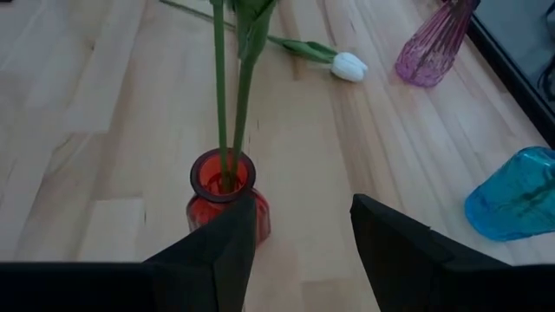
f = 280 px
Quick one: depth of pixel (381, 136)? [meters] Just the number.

0.331

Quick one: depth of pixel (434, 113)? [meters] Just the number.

0.362

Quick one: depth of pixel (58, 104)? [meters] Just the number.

0.306

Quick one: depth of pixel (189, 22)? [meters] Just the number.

0.406

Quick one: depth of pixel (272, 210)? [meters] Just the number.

0.268

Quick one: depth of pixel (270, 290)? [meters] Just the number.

0.230

